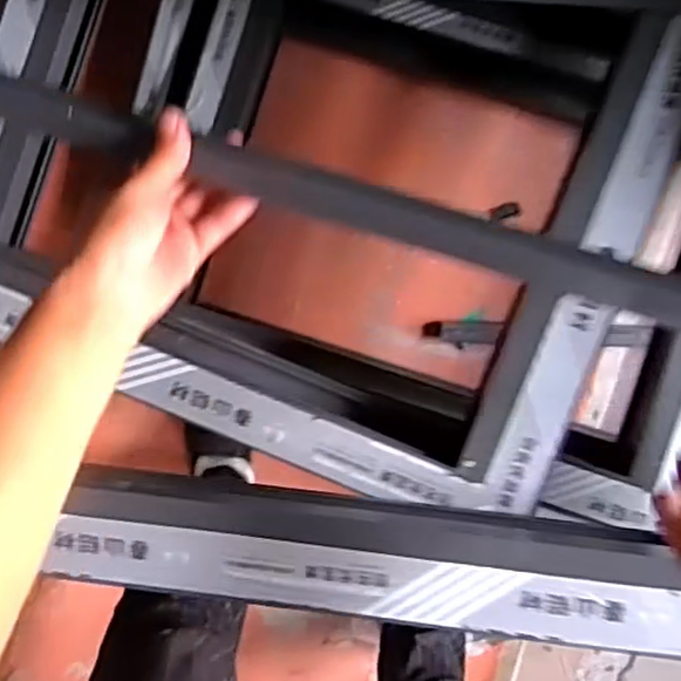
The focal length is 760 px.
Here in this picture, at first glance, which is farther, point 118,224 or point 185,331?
point 185,331

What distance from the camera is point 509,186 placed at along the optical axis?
987 mm

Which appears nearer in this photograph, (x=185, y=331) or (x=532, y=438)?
(x=532, y=438)

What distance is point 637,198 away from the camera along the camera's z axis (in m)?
0.611

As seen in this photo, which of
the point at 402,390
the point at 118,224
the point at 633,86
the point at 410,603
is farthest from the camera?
the point at 402,390

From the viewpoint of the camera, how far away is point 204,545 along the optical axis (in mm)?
574

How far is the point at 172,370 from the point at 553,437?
1.044 feet

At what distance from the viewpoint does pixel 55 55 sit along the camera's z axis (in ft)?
2.714

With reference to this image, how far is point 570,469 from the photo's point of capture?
0.711 metres

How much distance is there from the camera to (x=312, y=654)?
1.158 metres

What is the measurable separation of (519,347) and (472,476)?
0.113 m

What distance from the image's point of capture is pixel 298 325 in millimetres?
1002

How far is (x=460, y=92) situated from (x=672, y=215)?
1.017 feet

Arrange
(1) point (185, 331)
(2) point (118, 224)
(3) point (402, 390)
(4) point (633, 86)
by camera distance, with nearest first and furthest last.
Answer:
(2) point (118, 224)
(4) point (633, 86)
(1) point (185, 331)
(3) point (402, 390)

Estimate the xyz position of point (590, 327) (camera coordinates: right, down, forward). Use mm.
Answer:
(200, -12, 613)

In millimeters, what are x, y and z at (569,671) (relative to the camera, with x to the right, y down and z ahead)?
(326, 469, 1109)

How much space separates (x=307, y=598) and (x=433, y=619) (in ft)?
0.300

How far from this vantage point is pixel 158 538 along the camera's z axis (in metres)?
0.573

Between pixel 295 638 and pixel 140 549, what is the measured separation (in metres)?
0.669

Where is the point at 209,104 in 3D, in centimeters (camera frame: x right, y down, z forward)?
(-15.1, -27.4, 87.3)

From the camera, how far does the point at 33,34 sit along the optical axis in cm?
80.8

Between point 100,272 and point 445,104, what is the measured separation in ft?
2.213
